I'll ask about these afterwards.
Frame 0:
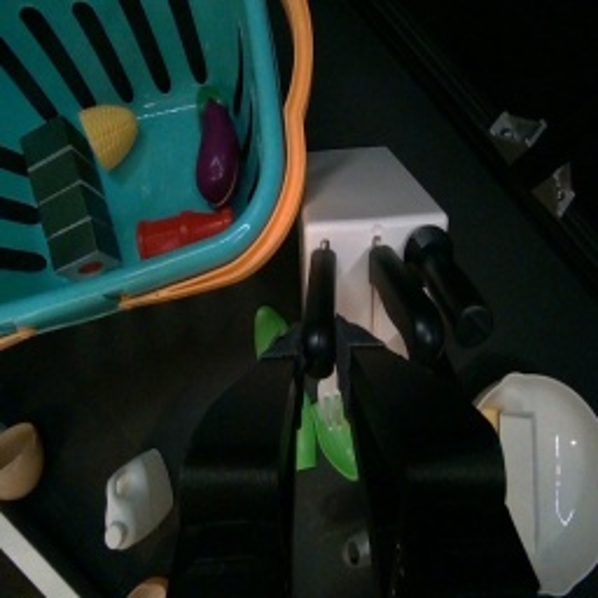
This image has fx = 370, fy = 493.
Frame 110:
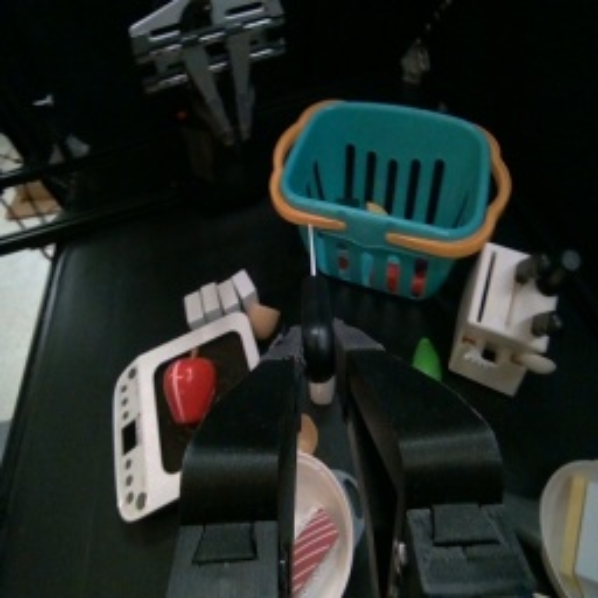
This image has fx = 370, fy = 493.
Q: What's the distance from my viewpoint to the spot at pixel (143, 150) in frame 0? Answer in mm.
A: The camera is 312 mm from the spot at pixel (143, 150) in frame 0.
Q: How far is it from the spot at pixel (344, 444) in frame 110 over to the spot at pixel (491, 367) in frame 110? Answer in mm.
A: About 173 mm.
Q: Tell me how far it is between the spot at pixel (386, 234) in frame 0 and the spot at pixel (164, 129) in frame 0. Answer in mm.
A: About 227 mm.
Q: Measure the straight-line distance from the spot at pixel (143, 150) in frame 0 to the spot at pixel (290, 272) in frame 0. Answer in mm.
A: Somewhere around 148 mm.
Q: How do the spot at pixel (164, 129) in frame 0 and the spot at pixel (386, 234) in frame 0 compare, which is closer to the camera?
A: The spot at pixel (386, 234) in frame 0, it seems.
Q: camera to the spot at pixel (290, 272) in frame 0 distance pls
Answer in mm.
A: About 308 mm.
